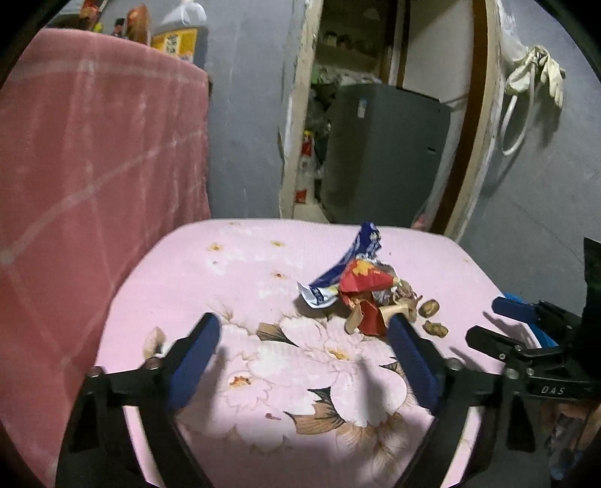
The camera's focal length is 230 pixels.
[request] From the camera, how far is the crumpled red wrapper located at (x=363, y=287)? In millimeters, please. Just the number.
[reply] 170
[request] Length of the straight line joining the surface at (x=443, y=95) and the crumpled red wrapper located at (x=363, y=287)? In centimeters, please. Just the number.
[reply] 143.7
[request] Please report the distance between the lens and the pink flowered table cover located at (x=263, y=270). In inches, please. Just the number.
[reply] 8.6
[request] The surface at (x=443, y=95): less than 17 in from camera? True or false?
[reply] false
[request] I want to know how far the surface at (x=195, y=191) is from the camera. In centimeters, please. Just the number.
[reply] 43.6
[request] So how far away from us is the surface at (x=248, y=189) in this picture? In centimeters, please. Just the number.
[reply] 62.2
